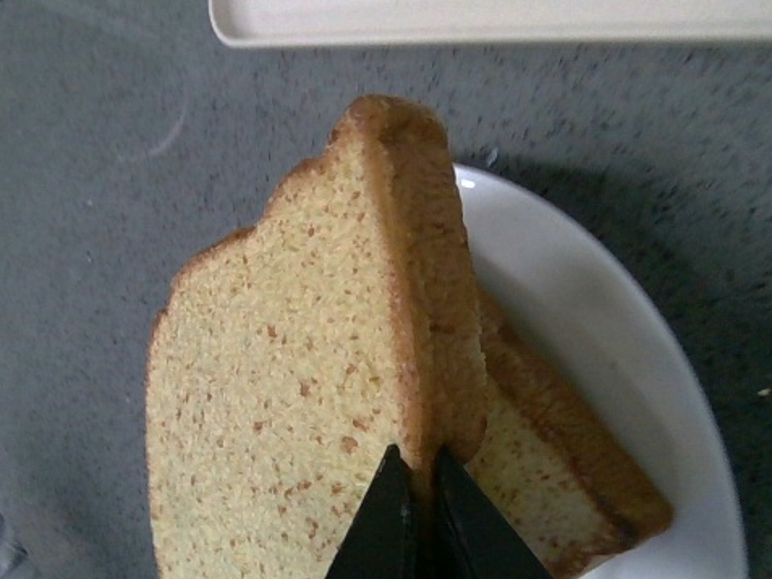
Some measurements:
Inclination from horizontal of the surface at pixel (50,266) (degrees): 0
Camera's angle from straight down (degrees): 42
